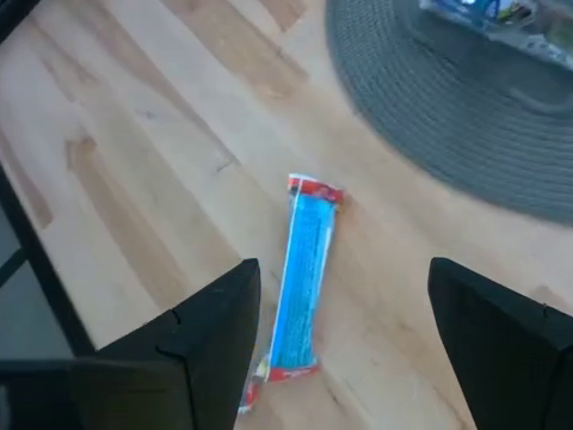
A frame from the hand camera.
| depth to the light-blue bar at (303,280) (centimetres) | 24.3 |
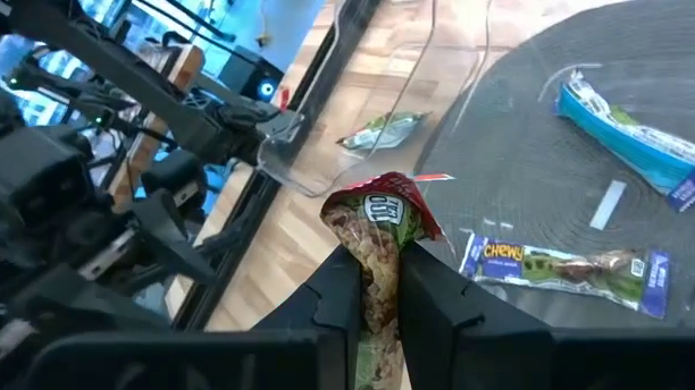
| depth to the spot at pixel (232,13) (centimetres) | 351.8 |
